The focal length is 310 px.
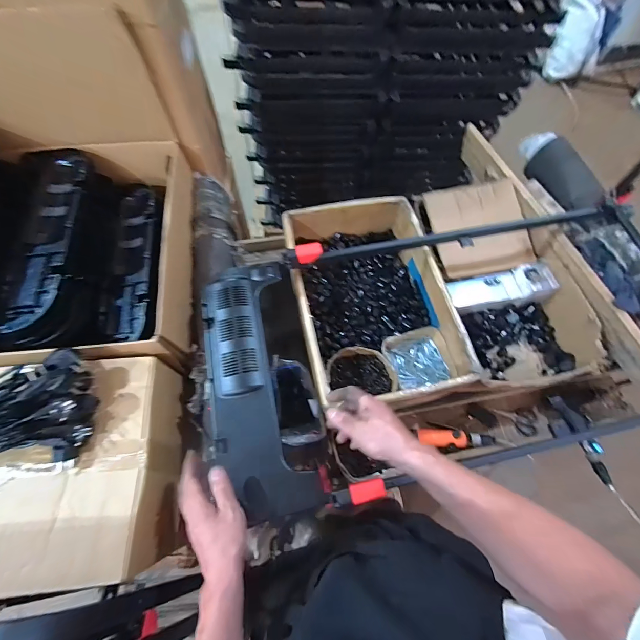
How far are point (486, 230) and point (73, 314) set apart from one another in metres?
1.008

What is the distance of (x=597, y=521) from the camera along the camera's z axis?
1208 mm

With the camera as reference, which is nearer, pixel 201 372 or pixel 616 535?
pixel 201 372

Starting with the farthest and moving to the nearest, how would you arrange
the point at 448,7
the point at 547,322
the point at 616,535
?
1. the point at 448,7
2. the point at 616,535
3. the point at 547,322

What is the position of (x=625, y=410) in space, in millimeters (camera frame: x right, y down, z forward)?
(820, 242, 844)

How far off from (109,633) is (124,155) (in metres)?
0.975

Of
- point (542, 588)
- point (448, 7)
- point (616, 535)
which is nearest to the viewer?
point (542, 588)

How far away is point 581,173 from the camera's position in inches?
36.45

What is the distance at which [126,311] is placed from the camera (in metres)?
0.699

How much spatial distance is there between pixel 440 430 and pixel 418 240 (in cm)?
48.0

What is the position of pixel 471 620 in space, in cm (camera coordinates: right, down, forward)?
(13.6, 27.0, 28.3)

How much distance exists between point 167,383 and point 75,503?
0.718ft

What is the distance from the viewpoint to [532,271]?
0.844 meters

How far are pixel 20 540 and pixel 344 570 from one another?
48.5cm

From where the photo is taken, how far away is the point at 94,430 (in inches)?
20.98

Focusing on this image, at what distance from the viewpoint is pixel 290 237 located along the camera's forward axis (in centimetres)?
78.6

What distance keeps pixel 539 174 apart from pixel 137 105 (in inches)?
46.58

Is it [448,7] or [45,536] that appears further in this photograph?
[448,7]

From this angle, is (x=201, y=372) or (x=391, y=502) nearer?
(x=201, y=372)

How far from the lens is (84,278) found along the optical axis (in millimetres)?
674

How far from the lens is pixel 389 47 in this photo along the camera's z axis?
986mm

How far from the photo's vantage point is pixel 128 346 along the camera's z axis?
56.5 centimetres

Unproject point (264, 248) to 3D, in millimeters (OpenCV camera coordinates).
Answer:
(-175, -229, 1002)
